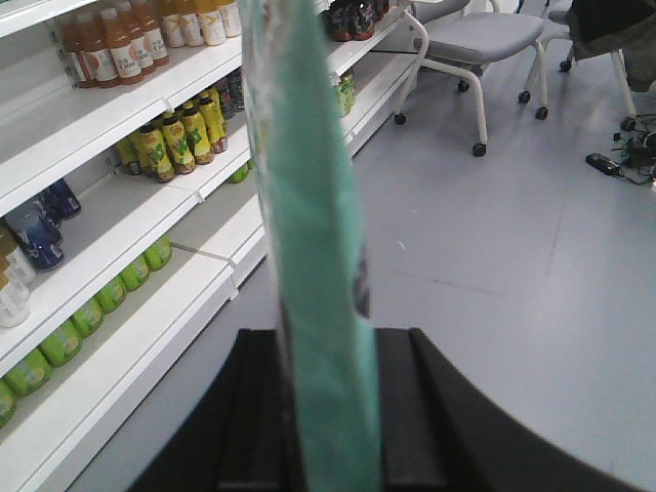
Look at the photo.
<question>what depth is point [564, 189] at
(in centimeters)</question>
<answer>About 194.2 centimeters.</answer>
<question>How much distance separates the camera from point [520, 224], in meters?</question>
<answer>1.806 meters.</answer>
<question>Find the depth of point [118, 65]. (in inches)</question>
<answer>Depth: 54.0 inches.</answer>
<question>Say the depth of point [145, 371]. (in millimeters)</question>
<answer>Maybe 1332 millimeters.</answer>
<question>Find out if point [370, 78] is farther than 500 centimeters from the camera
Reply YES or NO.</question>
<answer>NO</answer>
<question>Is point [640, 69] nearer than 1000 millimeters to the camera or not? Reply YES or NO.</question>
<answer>NO</answer>
